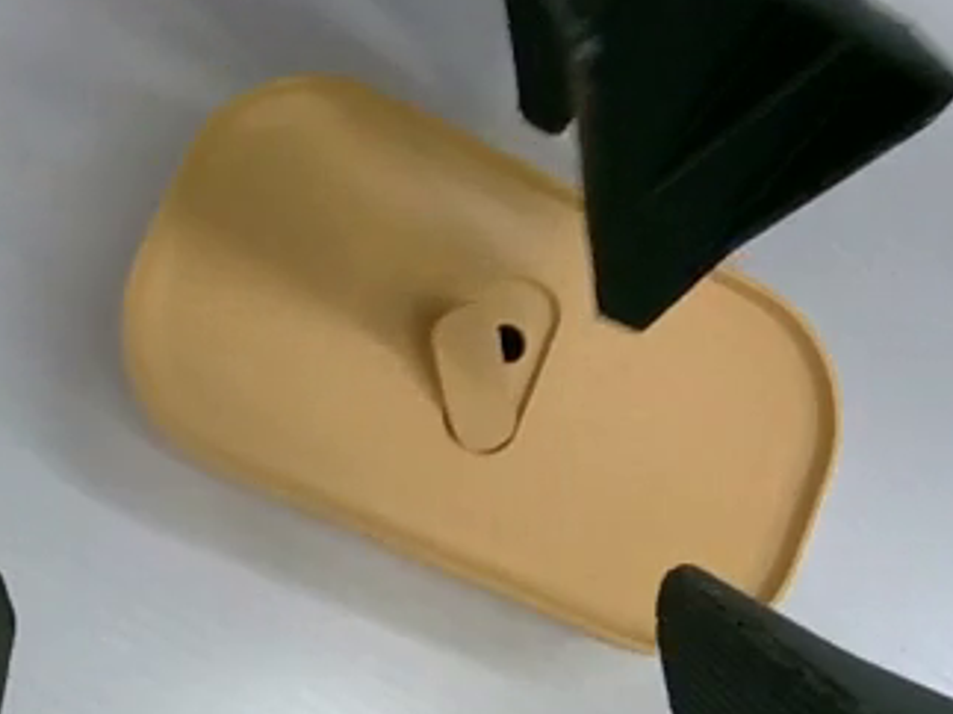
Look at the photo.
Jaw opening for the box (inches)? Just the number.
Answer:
4.1
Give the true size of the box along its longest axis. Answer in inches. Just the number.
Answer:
7.5
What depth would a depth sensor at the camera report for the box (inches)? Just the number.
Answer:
11.4
